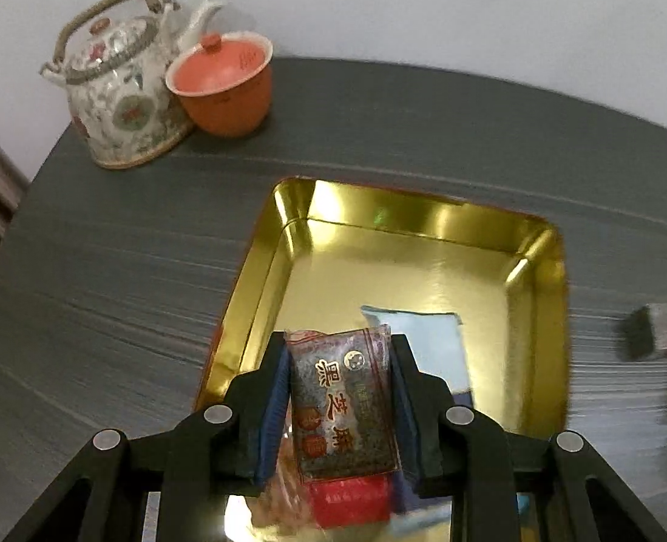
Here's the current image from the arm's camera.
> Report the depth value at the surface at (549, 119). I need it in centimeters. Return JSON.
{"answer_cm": 29.2}
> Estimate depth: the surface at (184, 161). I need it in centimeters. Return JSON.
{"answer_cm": 29.2}
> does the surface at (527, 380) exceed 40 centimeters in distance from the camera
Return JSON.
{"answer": false}
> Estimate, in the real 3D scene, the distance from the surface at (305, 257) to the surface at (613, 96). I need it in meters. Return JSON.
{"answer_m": 0.366}
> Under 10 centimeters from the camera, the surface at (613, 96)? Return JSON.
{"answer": false}
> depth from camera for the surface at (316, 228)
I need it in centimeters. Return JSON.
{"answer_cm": 25.0}
